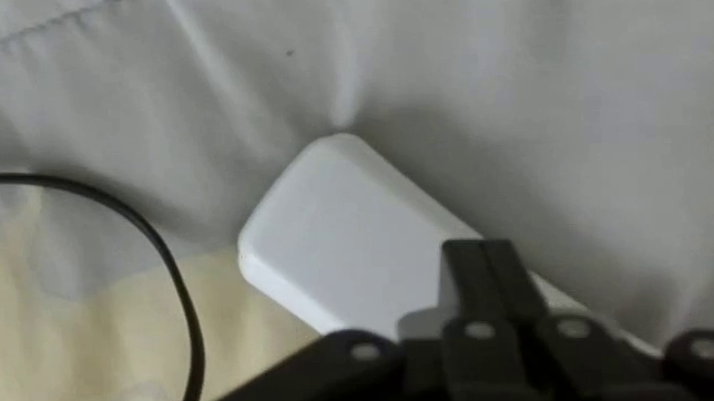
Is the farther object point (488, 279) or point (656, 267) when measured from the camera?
point (656, 267)

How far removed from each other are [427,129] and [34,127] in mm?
104

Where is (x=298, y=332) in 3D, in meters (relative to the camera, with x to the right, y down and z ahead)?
(-0.016, 0.037, 0.227)

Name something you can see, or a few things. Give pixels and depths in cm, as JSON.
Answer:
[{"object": "remote", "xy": [355, 242], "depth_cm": 20.6}]

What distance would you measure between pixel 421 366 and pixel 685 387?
3.7cm

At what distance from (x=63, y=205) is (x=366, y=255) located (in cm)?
8.3

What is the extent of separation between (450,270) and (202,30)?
0.324 ft

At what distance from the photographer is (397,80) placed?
216mm

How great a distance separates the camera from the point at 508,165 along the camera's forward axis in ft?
0.73

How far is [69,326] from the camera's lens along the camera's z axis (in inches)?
8.79

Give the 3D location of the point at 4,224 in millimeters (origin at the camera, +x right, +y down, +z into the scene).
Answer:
(-95, 6, 216)

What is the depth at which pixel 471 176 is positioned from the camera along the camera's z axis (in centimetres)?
22.3

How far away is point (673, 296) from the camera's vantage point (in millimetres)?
233

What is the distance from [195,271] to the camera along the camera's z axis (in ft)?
0.73

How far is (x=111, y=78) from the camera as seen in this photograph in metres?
0.21

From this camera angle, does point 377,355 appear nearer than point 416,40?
Yes

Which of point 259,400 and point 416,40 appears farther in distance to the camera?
point 416,40

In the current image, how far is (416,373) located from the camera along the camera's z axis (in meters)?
0.12
